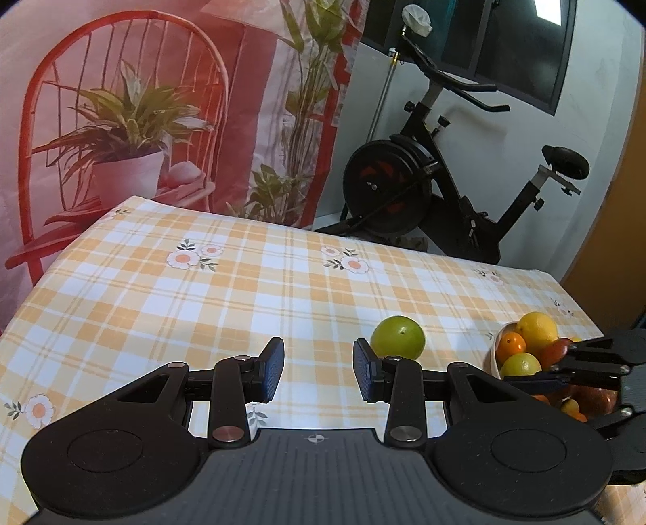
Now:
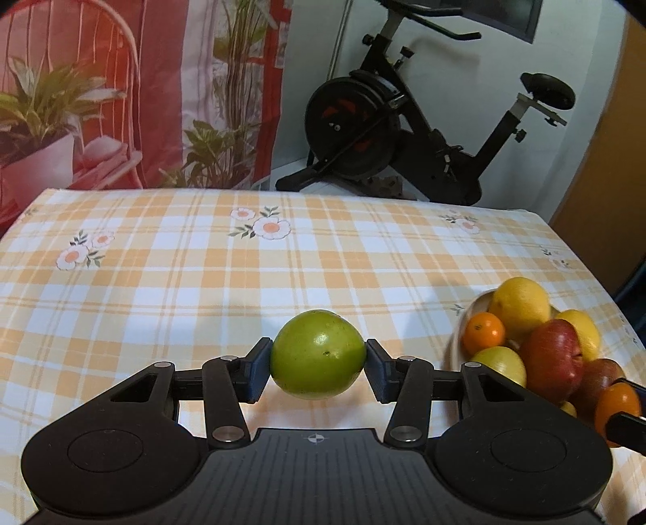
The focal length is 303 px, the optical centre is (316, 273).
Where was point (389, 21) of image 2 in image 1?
[430, 90]
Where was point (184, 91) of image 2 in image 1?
[258, 136]
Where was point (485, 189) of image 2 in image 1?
[503, 253]
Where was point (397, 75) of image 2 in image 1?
[433, 143]
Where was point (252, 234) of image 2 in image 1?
[341, 267]
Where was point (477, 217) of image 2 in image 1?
[501, 273]
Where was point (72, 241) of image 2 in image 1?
[179, 246]
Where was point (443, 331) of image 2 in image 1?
[481, 348]
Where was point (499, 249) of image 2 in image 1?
[518, 298]
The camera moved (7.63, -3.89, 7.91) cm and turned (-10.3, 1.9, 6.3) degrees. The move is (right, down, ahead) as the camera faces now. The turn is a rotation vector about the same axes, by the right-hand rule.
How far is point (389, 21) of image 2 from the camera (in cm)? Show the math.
In image 1: (430, 90)
Lens distortion: too large to triangulate
Depth ≈ 82.4 cm
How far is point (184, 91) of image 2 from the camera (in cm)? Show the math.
In image 1: (258, 136)
Lens distortion: too large to triangulate
Depth ≈ 50.2 cm
